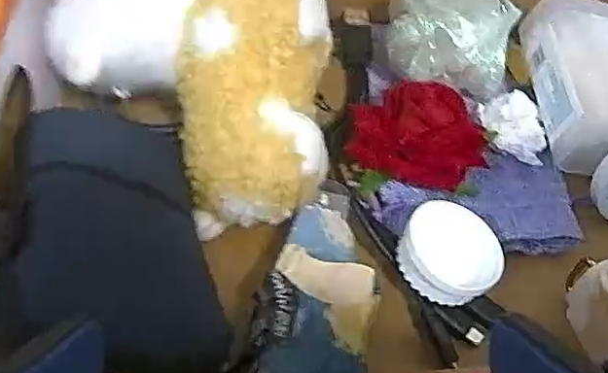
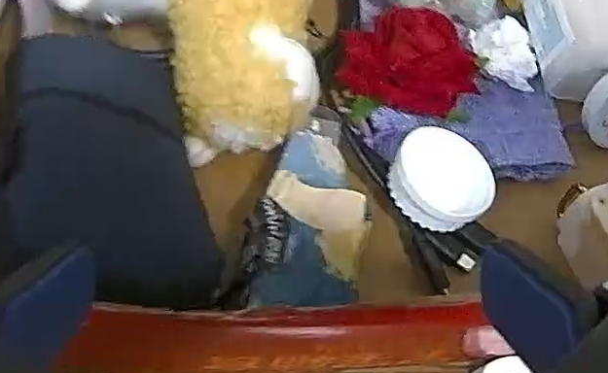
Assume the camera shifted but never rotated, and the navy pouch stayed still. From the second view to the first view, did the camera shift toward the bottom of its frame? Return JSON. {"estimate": "no"}
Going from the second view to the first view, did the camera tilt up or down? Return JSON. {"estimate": "up"}
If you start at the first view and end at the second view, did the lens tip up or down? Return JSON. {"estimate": "down"}
